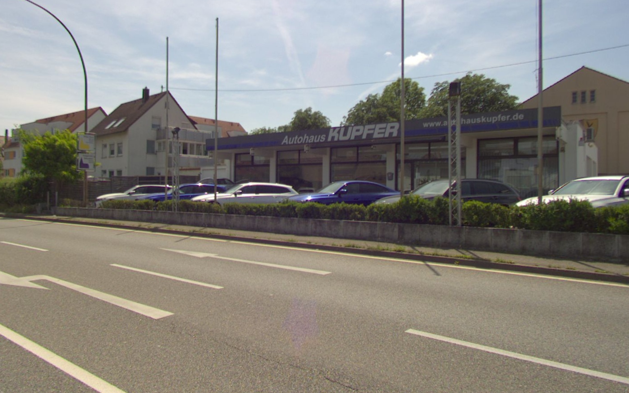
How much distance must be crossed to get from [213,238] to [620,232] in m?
9.06

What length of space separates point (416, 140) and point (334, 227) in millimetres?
10437

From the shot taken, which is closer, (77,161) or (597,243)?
(597,243)

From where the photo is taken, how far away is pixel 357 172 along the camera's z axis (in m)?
38.0

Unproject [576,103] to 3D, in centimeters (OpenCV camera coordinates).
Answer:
(2654, -932, 4873)

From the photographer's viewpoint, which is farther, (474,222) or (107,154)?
(107,154)

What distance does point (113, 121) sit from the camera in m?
49.3

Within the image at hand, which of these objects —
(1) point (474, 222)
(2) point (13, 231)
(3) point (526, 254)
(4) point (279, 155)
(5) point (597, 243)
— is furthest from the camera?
(4) point (279, 155)

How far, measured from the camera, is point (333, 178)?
26547 millimetres

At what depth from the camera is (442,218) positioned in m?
10.2

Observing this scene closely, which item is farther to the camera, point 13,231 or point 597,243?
point 13,231

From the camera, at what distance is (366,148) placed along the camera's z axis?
25355 mm

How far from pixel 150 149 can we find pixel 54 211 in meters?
25.6

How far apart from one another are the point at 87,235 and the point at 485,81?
4036 cm

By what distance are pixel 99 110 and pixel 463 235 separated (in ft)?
213

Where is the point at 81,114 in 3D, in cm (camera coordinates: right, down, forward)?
(-3578, -1232, 6488)

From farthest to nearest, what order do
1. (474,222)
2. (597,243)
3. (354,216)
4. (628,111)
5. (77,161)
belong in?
(628,111)
(77,161)
(354,216)
(474,222)
(597,243)

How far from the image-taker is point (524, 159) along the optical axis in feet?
79.7

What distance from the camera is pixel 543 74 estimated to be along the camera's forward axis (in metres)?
9.51

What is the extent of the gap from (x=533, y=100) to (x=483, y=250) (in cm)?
4680

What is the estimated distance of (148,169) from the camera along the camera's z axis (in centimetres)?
4587

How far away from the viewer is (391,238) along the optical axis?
10752mm

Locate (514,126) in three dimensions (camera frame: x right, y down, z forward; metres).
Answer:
(7.84, -2.73, 18.64)
